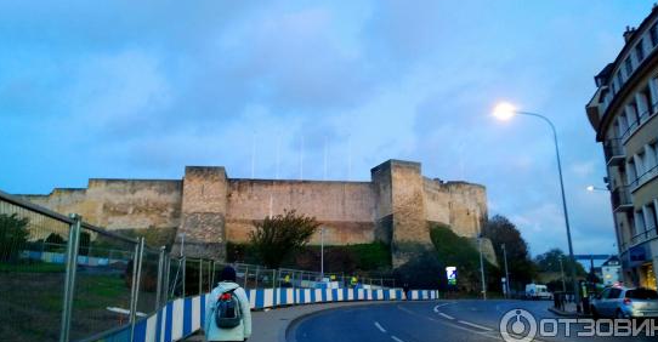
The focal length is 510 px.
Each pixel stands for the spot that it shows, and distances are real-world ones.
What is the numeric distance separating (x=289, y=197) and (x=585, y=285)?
32730 millimetres

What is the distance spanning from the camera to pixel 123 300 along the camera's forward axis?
19.7ft

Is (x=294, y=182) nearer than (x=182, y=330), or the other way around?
(x=182, y=330)

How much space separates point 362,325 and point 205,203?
122 feet

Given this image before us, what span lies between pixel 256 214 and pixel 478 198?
2859 centimetres

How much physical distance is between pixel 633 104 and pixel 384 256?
29.3 meters

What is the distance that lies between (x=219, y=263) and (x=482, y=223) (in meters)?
53.3

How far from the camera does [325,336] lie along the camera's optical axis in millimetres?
13246

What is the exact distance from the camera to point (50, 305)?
376 cm

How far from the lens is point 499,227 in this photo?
72938 millimetres

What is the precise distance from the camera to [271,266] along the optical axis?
36240mm

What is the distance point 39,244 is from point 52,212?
0.24 metres

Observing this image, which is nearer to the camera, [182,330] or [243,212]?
[182,330]

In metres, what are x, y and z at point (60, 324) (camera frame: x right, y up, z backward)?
(-2.11, -1.20, -3.93)

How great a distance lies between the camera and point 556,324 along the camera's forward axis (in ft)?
55.7

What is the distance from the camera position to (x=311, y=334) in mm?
13831

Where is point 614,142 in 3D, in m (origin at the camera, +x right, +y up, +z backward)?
(16.06, 1.60, -28.91)

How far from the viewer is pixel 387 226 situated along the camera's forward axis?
53.4 meters

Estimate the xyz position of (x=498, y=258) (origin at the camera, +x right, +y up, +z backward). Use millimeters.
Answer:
(23015, -11974, -69603)

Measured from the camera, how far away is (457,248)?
182 ft

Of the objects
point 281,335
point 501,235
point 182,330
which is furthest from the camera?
point 501,235

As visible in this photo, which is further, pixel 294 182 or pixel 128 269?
pixel 294 182

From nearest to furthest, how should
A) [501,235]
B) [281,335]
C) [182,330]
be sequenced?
[182,330]
[281,335]
[501,235]
